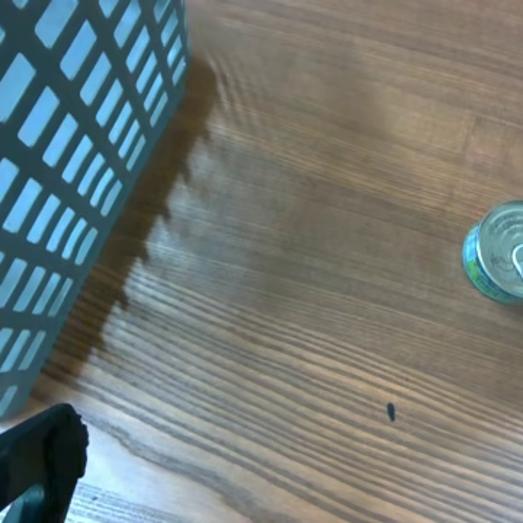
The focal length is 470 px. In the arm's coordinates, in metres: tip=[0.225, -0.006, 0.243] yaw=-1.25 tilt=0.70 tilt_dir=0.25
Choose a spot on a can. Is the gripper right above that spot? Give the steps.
Can: pixel (517, 252)
Going straight down, the gripper lands at: (297, 392)
Offset right in the image ~ 0.159 m
Offset up in the image ~ 0.101 m
Image right, in the arm's axes = (cos(yaw), sin(yaw)) = (cos(-1.25), sin(-1.25)) = (0.315, -0.949)
Image up, in the arm's axes = (-sin(yaw), cos(yaw)) = (0.949, 0.315)
Move = offset right * image right + offset up * image up = 0.159 * (0.315, -0.949) + 0.101 * (0.949, 0.315) = (0.146, -0.119) m
New position = tip + move = (0.225, -0.006) + (0.146, -0.119) = (0.371, -0.125) m
Length of the move = sqrt(0.146**2 + (-0.119)**2) = 0.188 m
Lined up (within 0.02 m)? 0.188 >= 0.02, so no
